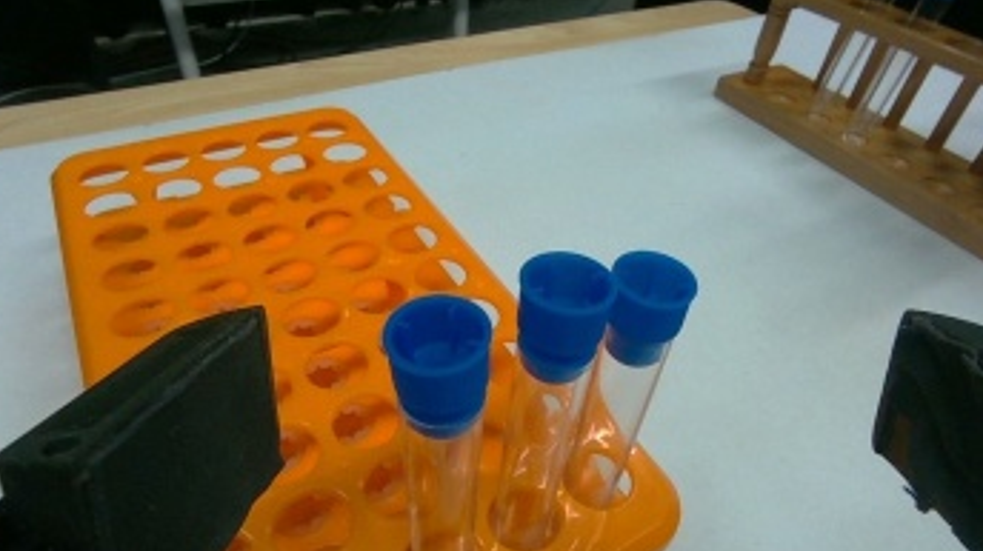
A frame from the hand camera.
* **more distant: the orange rack at (267,212) or the blue-capped tube at (652,278):** The orange rack
* **length estimate for the blue cap at (438,329):** 2.3 cm
* **breadth of the blue cap at (438,329):** 1.4 cm
* **d(the orange rack at (267,212), the blue cap at (438,329)):** 16.8 cm
* **the blue cap at (438,329) depth value:** 9.6 cm
